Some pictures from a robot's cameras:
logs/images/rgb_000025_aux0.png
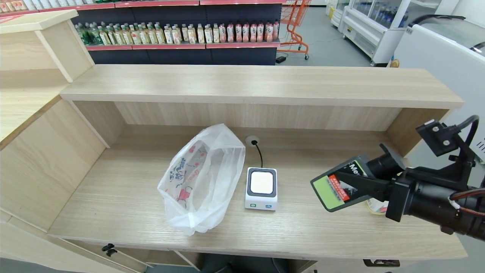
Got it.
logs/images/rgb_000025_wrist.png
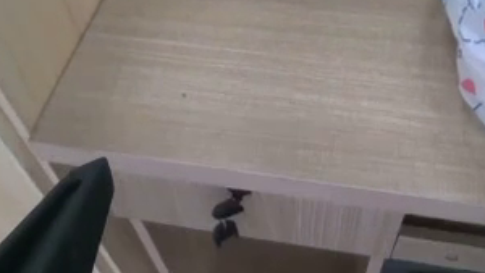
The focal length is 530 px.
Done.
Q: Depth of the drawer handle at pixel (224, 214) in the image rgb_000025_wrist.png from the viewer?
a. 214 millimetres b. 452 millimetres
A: b
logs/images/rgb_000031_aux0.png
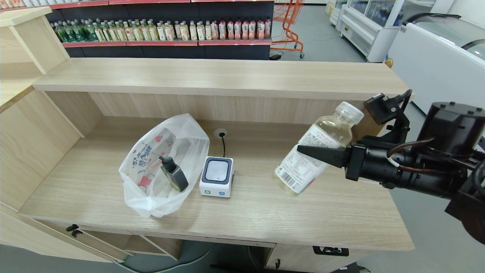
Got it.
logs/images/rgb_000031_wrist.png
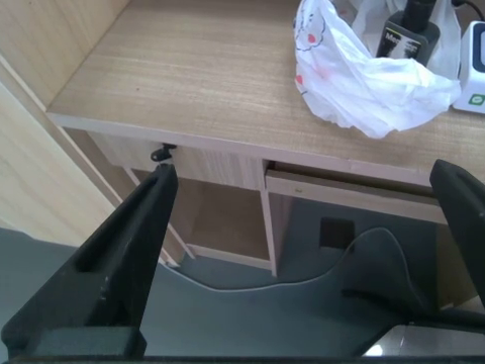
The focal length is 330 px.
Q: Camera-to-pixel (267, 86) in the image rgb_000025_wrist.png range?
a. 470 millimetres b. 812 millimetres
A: a
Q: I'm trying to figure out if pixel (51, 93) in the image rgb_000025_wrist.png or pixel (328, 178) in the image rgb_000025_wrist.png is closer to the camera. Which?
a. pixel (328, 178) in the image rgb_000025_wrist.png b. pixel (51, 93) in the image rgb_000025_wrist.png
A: a
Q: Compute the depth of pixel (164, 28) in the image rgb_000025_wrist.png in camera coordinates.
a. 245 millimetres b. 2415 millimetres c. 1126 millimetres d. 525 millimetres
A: d
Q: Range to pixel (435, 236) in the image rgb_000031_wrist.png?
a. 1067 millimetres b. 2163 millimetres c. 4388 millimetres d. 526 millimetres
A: a
